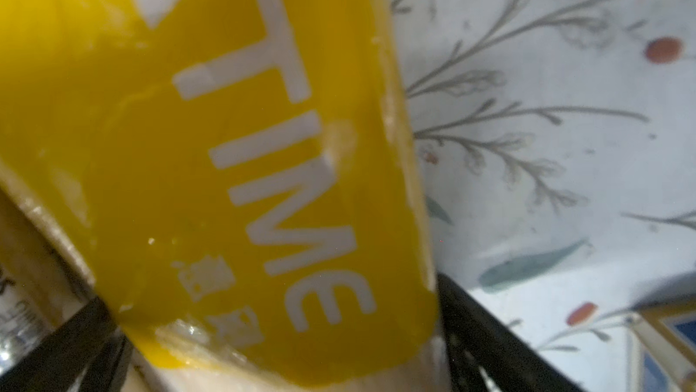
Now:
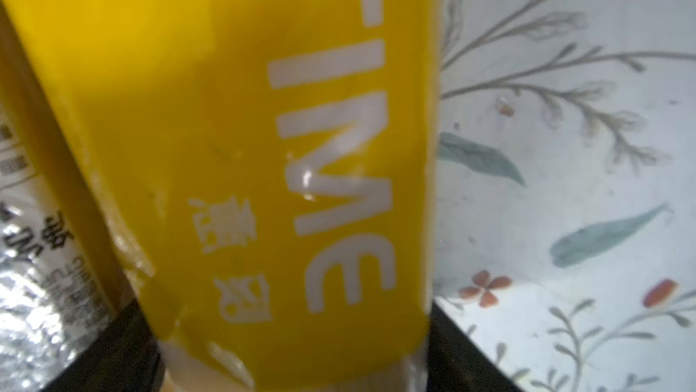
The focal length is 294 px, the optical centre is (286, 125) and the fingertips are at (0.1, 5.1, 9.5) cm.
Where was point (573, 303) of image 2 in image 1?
[503, 322]
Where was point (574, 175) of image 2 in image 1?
[498, 215]
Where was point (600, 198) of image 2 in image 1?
[523, 234]
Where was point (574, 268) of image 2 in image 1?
[501, 294]
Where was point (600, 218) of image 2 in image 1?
[524, 252]
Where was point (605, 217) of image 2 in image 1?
[529, 251]
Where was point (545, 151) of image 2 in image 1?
[470, 194]
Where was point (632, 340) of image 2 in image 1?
[558, 352]
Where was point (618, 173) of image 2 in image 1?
[539, 213]
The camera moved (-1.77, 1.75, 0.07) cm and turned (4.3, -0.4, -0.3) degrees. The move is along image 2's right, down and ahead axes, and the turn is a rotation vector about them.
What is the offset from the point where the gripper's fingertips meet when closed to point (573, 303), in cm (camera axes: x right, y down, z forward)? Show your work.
Match in image 1: (503, 322)
Lens distortion: small
Corrected for the turn = (503, 322) rotated by (-4.3, 0.4, 0.3) degrees = (517, 358)
Shift in x = 517 - 573 = -56 px
Pixels from centre = 517 - 286 = 231 px
Depth = (focal length × move right - pixels from centre × move ahead) / shift = (294 × (-1.77) - 231 × 0.07) / (-56) = (-520.38 - 16.17) / (-56) = -536.55 / (-56) = 9.6 cm
Right of the camera ≈ 9.4 cm
Down from the camera ≈ 5.4 cm
From the fingertips = (right, down, depth) - fingertips = (9.4, 5.4, 9.6) - (0.1, 5.1, 9.5) = (9.3, 0.3, 0.1) cm
Is that point where the fingertips would close? no
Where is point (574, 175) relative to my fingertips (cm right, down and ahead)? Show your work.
Match in image 1: (498, 215)
Lens distortion: small
Corrected for the turn = (498, 215) rotated by (-4.3, 0.4, 0.3) degrees = (506, 241)
Shift in x = 506 - 574 = -68 px
Pixels from centre = 506 - 286 = 220 px
Depth = (focal length × move right - pixels from centre × move ahead) / shift = (294 × (-1.77) - 220 × 0.07) / (-68) = (-520.38 - 15.4) / (-68) = -535.78 / (-68) = 7.9 cm
Right of the camera = (x - centre x) × depth / focal length = (574 - 286) × 7.9 / 294 = 7.7 cm
Down from the camera = (y - centre y) × depth / focal length = (175 - 125) × 7.9 / 294 = 1.3 cm
From the fingertips = (right, down, depth) - fingertips = (7.7, 1.3, 7.9) - (0.1, 5.1, 9.5) = (7.6, -3.8, -1.6) cm
Is that point where the fingertips would close? no
